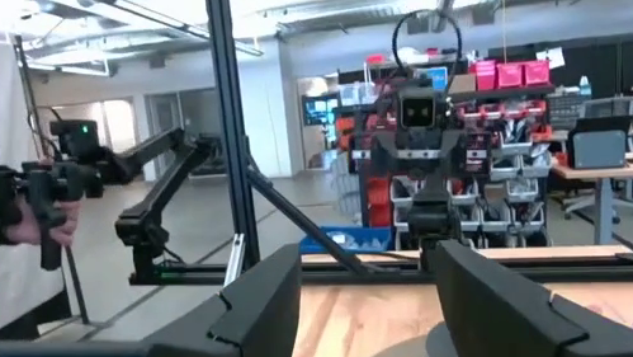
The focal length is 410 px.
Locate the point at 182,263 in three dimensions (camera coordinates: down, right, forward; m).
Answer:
(0.195, -0.307, 0.940)

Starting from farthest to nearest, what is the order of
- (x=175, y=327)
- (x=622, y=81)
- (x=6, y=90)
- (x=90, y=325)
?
(x=622, y=81) > (x=90, y=325) > (x=6, y=90) > (x=175, y=327)

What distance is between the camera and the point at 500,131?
2271mm

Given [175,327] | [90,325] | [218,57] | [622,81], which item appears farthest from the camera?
[622,81]

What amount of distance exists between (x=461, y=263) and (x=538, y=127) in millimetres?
2523

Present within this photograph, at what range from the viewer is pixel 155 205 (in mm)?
891

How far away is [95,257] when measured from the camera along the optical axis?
396.6cm

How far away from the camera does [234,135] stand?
2.594 feet

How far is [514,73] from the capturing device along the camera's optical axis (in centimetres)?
223.4

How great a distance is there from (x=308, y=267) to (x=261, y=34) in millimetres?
5044

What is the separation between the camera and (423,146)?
532mm

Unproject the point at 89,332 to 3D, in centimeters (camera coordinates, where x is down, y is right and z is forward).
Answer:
(96.7, -142.6, 257.8)

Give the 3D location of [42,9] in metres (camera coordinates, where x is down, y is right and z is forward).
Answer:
(-1.654, -2.688, 4.105)

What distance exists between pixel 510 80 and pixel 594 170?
679 mm

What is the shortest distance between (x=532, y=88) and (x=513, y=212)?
0.716 m

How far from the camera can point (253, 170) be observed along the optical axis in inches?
31.59

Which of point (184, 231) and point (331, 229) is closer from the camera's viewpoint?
point (331, 229)

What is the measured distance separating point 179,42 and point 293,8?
1.508 metres

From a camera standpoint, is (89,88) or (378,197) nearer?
(378,197)

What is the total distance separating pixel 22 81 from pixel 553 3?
5211 millimetres

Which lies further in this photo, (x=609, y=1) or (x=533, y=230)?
(x=609, y=1)

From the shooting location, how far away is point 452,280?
0.092 meters

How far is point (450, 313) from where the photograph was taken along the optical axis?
0.093m
